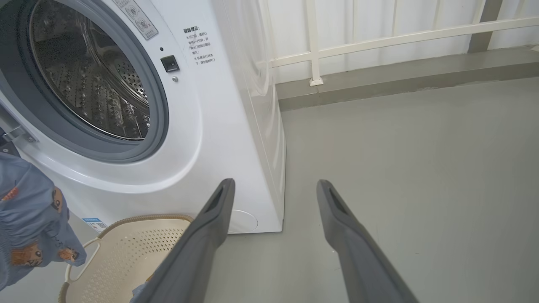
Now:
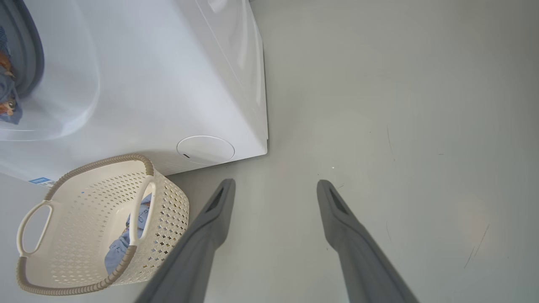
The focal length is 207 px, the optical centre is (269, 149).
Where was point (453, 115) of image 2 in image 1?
[427, 223]
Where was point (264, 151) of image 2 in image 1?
[280, 228]
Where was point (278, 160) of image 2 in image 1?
[289, 238]
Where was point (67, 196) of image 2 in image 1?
[113, 238]
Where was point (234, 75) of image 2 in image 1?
[271, 173]
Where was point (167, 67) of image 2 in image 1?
[236, 165]
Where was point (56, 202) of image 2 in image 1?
[104, 241]
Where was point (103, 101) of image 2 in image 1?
[186, 176]
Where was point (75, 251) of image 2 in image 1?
[103, 288]
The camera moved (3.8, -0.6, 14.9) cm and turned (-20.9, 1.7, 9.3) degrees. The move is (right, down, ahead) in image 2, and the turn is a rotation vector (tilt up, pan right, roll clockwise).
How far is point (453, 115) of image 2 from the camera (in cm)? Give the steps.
In image 1: (427, 223)
Lens distortion: too large to triangulate
Depth ≈ 36.6 cm
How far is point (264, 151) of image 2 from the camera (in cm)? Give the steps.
In image 1: (280, 228)
Lens distortion: small
Without the rotation = (280, 228) rotated by (20.9, -1.7, -9.3) degrees = (279, 147)
Parallax in x = 279 - 264 = 15 px
Pixels from centre = 279 - 269 = 10 px
Depth = (focal length · move right - pixels from centre · move ahead) / parallax = (207 · 3.8 - 10 · 14.9) / 15 = (786.6 - 149) / 15 = 637.6 / 15 = 42.5 cm
